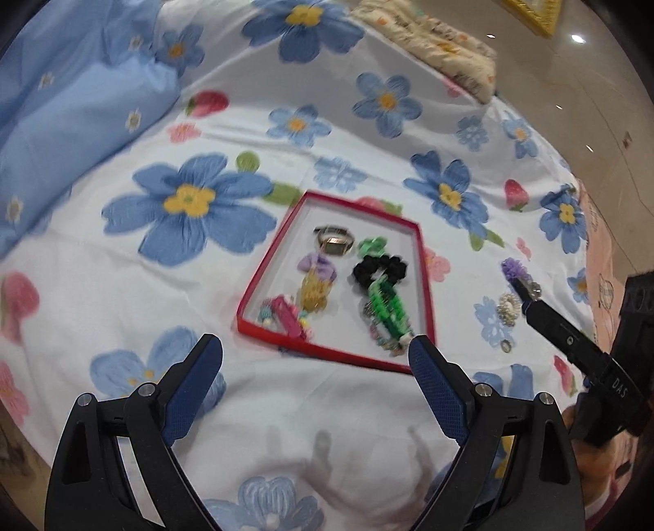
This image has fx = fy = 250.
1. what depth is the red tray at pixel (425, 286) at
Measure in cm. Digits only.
32.1
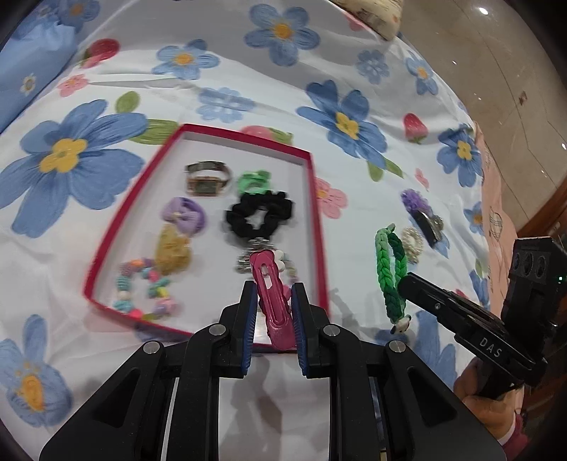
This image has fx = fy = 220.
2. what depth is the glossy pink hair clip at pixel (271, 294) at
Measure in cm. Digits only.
12.0
